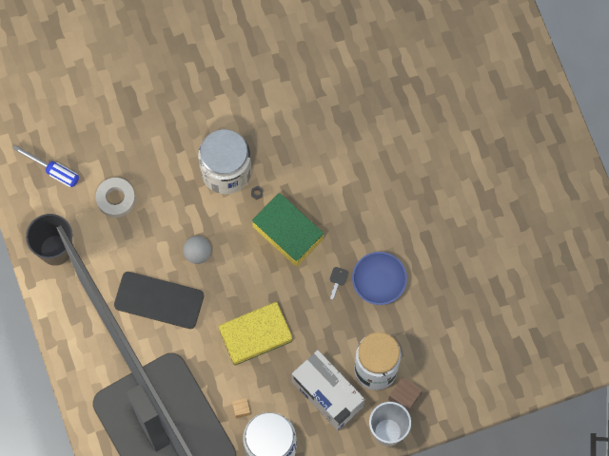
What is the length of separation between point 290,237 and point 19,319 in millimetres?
889

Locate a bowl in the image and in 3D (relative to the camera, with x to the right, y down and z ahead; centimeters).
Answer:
(379, 277), at (12.6, 8.4, 337.1)

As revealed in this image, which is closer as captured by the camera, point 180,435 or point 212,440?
point 180,435

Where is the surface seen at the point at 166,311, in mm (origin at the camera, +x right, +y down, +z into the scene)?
(-232, 140, 3350)

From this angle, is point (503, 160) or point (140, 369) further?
point (503, 160)

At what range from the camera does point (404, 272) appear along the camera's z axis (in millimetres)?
3350

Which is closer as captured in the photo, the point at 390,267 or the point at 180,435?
the point at 180,435

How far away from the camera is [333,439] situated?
3300mm

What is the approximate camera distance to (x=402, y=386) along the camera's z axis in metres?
3.285

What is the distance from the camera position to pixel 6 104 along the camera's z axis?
3.459 meters

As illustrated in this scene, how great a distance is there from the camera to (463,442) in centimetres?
396.2

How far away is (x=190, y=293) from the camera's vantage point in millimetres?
3359

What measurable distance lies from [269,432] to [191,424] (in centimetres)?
16.6

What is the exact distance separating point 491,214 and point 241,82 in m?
0.491

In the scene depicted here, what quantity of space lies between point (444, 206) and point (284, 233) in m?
0.283

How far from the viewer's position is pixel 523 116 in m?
3.455

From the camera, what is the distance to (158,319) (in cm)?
334.7

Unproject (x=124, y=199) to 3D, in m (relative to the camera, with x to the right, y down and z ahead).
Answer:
(-0.306, -0.049, 3.393)
